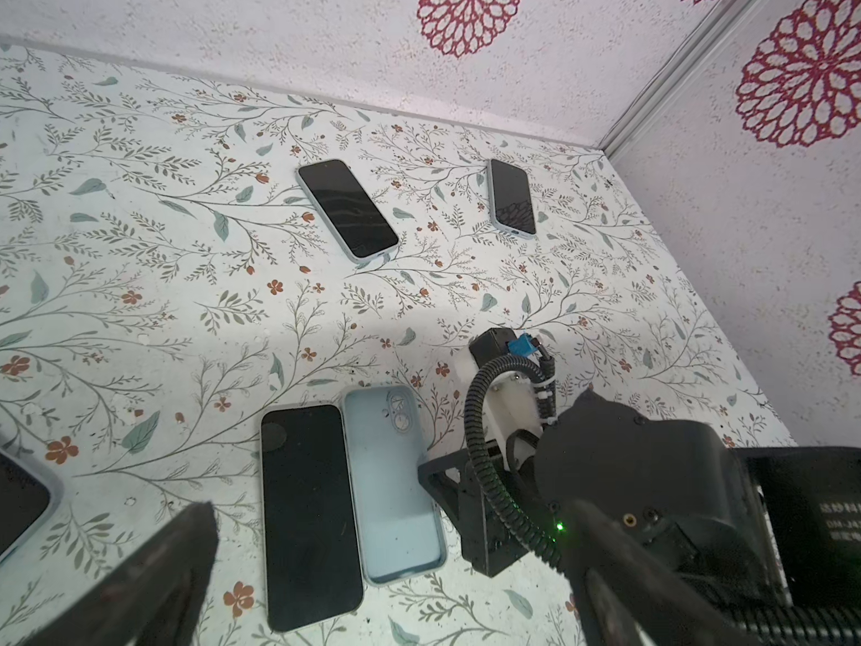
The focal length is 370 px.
In the gripper's forward direction, the gap from the tips to the phone at (308, 511) measures 13.9 centimetres.
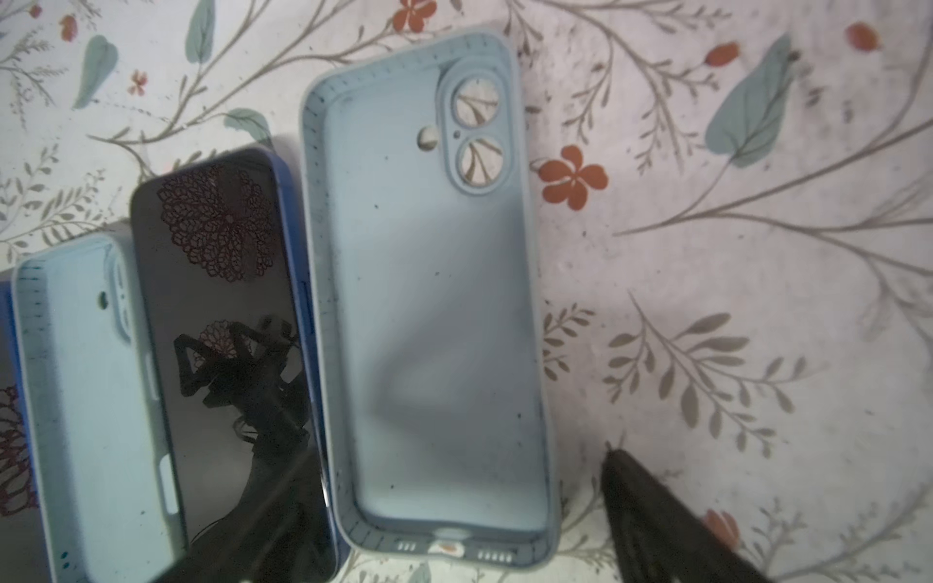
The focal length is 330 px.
In the gripper's forward direction, the gap from the tips to the pale blue phone case at (439, 302) measures 3.4 centimetres.
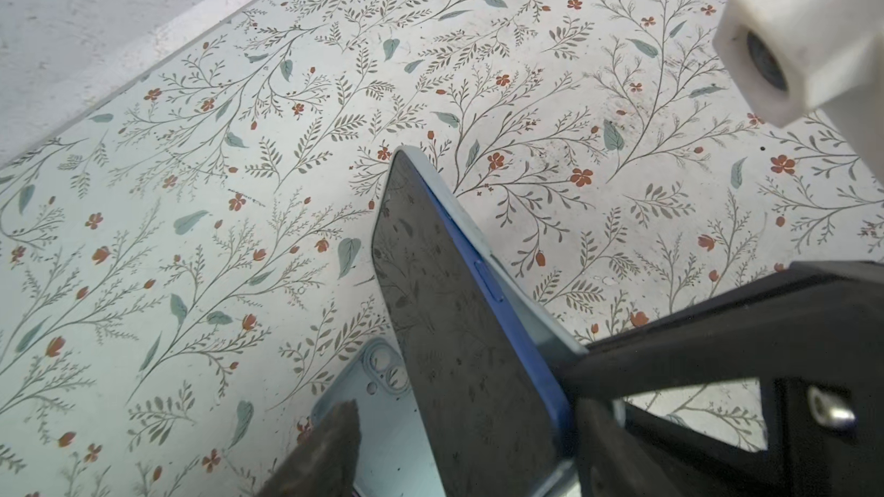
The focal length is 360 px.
In the gripper's forward direction, the gap from the tips to the case at (510, 289) measures 3.4 centimetres.
